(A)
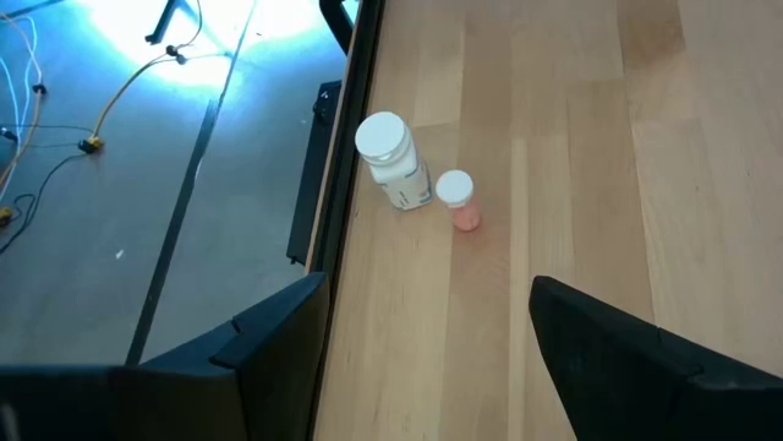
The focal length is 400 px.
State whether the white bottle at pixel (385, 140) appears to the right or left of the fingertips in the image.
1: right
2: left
2
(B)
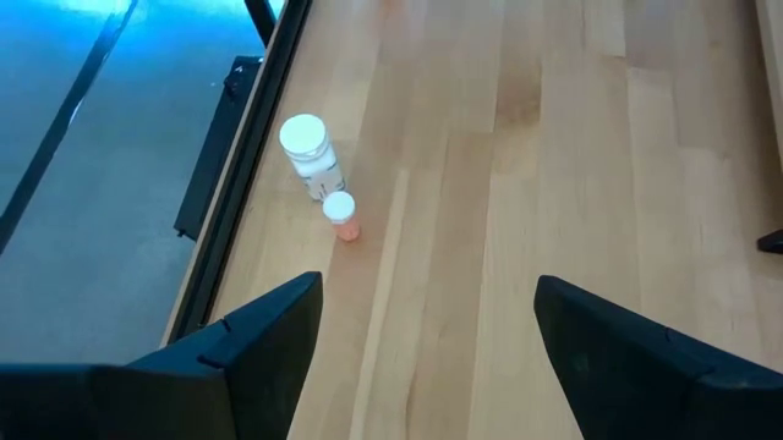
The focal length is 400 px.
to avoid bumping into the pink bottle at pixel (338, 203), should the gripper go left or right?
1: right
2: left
1
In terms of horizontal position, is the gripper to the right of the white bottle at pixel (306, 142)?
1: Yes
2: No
1
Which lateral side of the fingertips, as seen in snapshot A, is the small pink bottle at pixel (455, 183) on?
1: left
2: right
2
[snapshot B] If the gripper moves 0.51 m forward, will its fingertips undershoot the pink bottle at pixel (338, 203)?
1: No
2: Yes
1
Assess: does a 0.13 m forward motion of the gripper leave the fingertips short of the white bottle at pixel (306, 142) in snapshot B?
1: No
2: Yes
2
